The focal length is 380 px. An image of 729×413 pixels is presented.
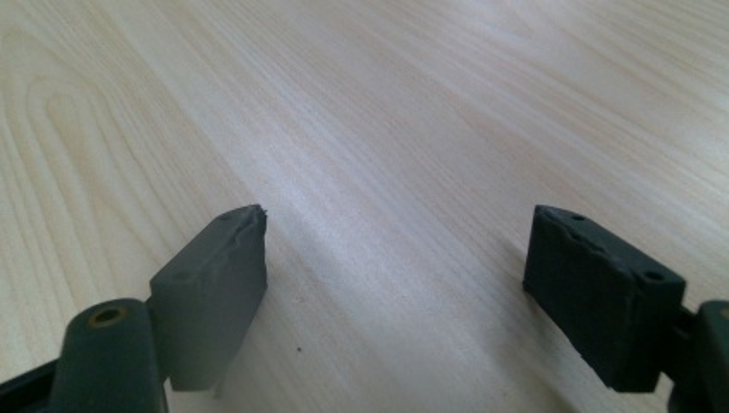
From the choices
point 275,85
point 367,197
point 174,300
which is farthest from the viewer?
point 275,85

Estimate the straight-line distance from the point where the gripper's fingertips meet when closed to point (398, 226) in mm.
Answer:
2

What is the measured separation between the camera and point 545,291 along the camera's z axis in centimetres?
8.5

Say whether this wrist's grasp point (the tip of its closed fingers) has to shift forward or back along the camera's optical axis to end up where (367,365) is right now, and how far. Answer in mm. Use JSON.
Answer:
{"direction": "back", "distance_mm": 18}

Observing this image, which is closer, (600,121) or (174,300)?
(174,300)

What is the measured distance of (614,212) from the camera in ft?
0.380

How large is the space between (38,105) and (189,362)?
0.134 meters

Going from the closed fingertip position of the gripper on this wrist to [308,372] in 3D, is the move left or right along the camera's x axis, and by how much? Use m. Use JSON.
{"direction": "left", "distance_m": 0.023}

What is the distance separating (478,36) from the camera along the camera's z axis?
15.7cm

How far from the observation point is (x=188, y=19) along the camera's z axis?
163 mm

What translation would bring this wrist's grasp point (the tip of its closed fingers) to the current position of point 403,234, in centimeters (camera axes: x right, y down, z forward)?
(0.3, 0.2, 0.0)

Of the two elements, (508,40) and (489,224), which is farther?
(508,40)

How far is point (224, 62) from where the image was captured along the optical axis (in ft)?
0.489

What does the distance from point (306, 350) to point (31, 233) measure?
0.092 metres

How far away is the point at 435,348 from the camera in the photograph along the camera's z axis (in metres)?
0.096

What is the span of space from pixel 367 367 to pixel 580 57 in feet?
0.475

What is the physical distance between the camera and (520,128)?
0.434 ft

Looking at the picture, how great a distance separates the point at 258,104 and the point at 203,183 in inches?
1.46

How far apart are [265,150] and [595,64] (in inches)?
5.25

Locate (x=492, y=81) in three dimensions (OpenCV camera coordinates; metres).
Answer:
(0.050, -0.048, 0.144)

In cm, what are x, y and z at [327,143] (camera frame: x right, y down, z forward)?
(-1.3, -2.1, 12.9)

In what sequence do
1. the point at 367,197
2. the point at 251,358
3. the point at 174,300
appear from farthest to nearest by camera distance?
the point at 367,197 > the point at 251,358 > the point at 174,300

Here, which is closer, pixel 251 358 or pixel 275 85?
pixel 251 358

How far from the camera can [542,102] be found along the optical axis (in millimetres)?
139

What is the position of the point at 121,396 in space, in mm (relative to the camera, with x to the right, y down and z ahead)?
(-29, 23, 45)

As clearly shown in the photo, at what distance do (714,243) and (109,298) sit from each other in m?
0.176

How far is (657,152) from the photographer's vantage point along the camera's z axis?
0.127m
